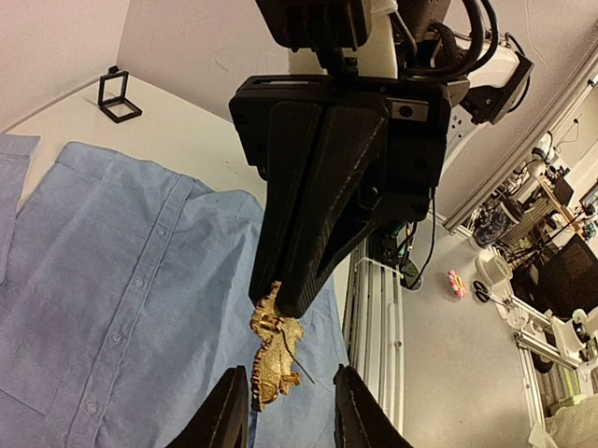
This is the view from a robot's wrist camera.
viewer distance to point [109, 20] (metres): 0.581
depth of point [311, 65] (metres): 0.135
point-to-point distance point [516, 30]–point [328, 257] (metres): 0.751
camera-to-point [81, 407] distance (metres): 0.243
depth reading for point [328, 257] (metres): 0.122
point [489, 172] depth from viewpoint (metres): 0.735
viewer distance to point [452, 317] (metres): 0.593
camera range to point [516, 30] (metres): 0.495
